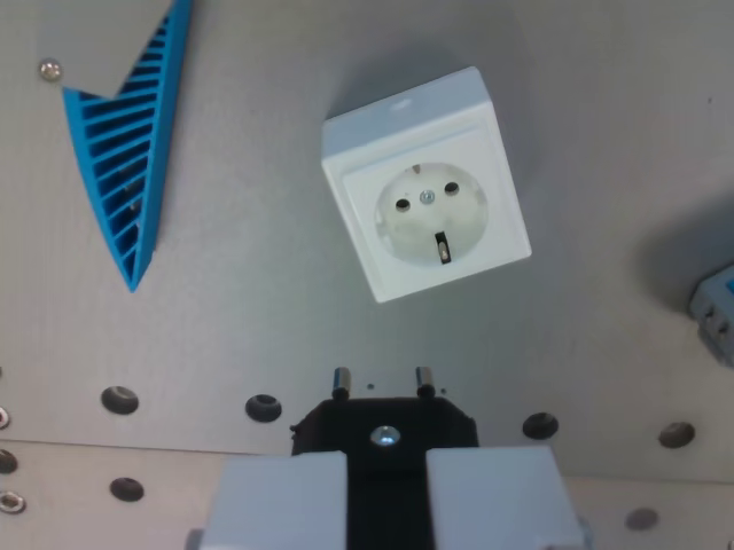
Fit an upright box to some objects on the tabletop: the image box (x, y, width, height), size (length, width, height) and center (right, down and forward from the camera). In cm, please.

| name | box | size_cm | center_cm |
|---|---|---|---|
| white power socket | [322, 68, 209, 234] | [6.1, 5.9, 5.1] | [2.1, -3.5, 26.4] |

